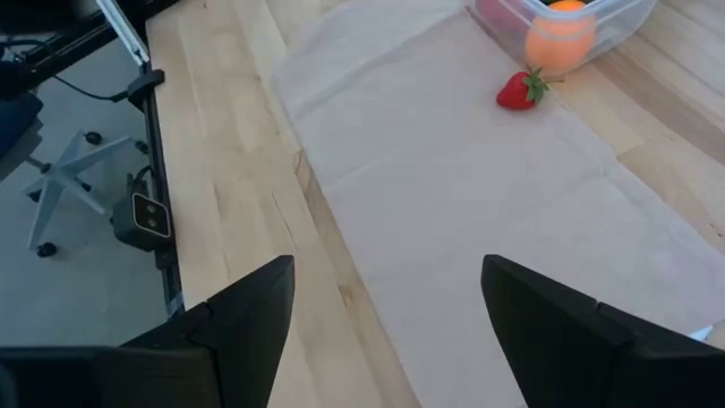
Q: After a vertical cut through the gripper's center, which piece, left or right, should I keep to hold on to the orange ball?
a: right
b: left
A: a
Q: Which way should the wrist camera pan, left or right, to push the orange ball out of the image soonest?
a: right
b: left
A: b
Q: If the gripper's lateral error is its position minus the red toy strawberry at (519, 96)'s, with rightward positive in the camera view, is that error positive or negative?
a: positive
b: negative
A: b
